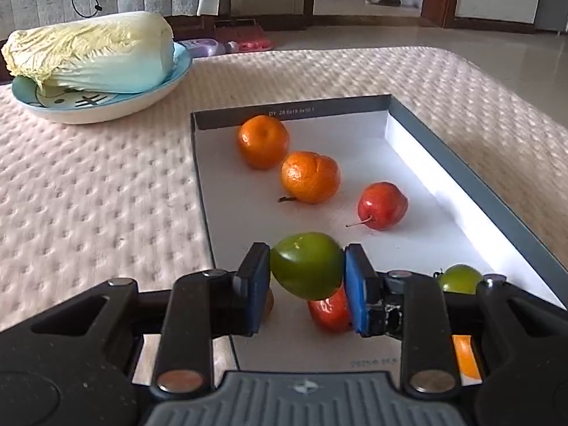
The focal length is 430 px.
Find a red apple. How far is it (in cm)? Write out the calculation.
Pixel: (382, 205)
Opposite edges: (371, 228), (393, 184)
Span in the image = √((393 - 371)² + (228 - 184)²) = 49 px
True span ≈ 3.2 cm
Depth = focal length × true span / span in the image = 430 × 3.2 / 49 = 28.1 cm
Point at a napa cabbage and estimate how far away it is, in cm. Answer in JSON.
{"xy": [91, 47], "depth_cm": 37.2}
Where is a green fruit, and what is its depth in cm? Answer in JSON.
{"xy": [459, 279], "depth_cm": 20.9}
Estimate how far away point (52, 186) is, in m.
0.292
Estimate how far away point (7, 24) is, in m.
1.382
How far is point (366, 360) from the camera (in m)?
0.194
